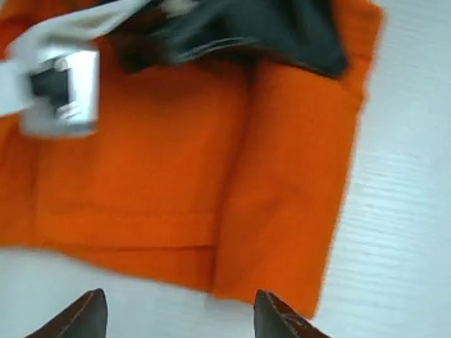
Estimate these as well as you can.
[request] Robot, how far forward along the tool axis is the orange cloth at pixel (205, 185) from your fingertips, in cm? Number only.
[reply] 12.9
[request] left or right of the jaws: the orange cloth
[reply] right
